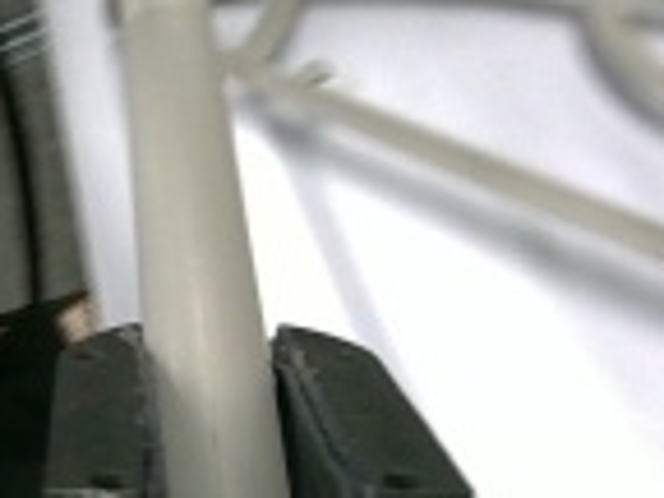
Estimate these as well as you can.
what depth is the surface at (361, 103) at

Approximately 33.5 centimetres.

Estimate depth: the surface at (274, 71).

About 35.3 centimetres.

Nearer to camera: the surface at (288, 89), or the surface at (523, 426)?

The surface at (523, 426), it seems.

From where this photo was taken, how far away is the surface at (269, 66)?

About 35.6 centimetres.

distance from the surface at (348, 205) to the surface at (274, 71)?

About 5.7 centimetres, straight-line.

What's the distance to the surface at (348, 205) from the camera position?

Approximately 33.1 centimetres.

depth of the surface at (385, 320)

Looks like 30.4 centimetres.

